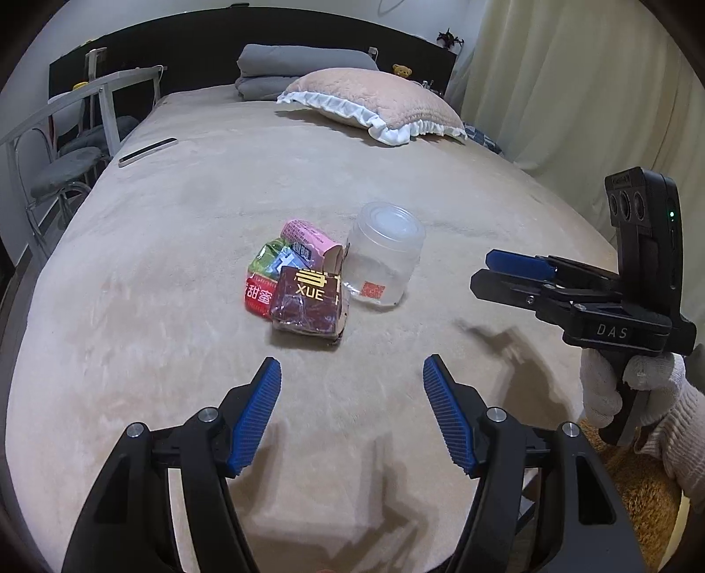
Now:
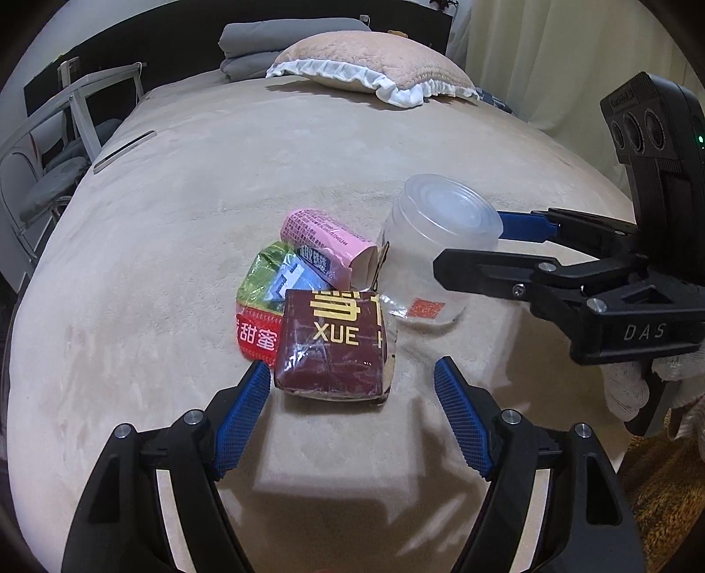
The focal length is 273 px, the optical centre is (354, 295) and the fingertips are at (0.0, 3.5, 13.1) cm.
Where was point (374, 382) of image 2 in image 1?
[330, 323]
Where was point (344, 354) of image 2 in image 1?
[313, 304]
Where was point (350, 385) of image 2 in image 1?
[315, 323]
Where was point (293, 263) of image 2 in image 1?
[287, 252]
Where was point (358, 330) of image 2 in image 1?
[323, 292]
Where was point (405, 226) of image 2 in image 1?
[360, 234]
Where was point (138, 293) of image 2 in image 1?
[171, 262]
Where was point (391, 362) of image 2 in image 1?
[343, 318]
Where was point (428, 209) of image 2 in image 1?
[375, 224]
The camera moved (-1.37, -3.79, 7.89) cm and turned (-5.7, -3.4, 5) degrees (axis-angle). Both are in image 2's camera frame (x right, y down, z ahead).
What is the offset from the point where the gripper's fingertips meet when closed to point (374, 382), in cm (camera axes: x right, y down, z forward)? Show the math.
Same point in image 1: (330, 323)
Lens distortion: small
With the camera's turn undone = (330, 323) rotated by (5.7, 3.4, -5) degrees = (348, 297)
Disparity in y = 297 - 382 = -85 px
Pixels from centre = 297 - 295 = 2 px
Depth = (focal length * move down - pixels from centre * move ahead) / disparity = (273 * (-3.79) - 2 * 7.89) / (-85) = (-1034.67 - 15.78) / (-85) = -1050.45 / (-85) = 12.4 cm
Right of the camera = (x - centre x) * depth / focal length = (374 - 354) * 12.4 / 273 = 0.9 cm
Down from the camera = (y - centre y) * depth / focal length = (382 - 295) * 12.4 / 273 = 4.0 cm
From the fingertips = (right, down, depth) - fingertips = (0.9, 4.0, 12.4) - (0.0, 3.5, 13.1) = (0.9, 0.5, -0.7) cm
Between the fingers? yes
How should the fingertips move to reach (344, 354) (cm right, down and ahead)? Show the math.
Same point in image 1: (313, 304)
Lens distortion: small
With the camera's turn undone = (313, 304) rotated by (5.7, 3.4, -5) degrees = (329, 280)
Disparity in y = 280 - 354 = -74 px
Pixels from centre = 280 - 295 = -15 px
Depth = (focal length * move down - pixels from centre * move ahead) / disparity = (273 * (-3.79) - (-15) * 7.89) / (-74) = (-1034.67 - (-118.35)) / (-74) = -916.32 / (-74) = 12.4 cm
Right of the camera = (x - centre x) * depth / focal length = (344 - 354) * 12.4 / 273 = -0.5 cm
Down from the camera = (y - centre y) * depth / focal length = (354 - 295) * 12.4 / 273 = 2.7 cm
From the fingertips = (right, down, depth) - fingertips = (-0.5, 2.7, 12.4) - (0.0, 3.5, 13.1) = (-0.5, -0.8, -0.7) cm
Between the fingers? yes
